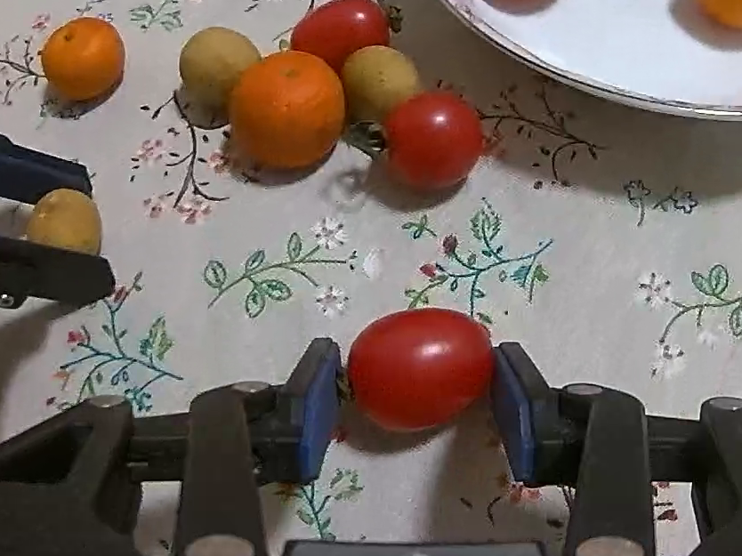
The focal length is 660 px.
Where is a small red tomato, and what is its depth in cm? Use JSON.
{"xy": [422, 369], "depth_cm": 13.1}
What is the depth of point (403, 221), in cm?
19.5
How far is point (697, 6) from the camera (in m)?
0.226
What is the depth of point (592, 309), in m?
0.176
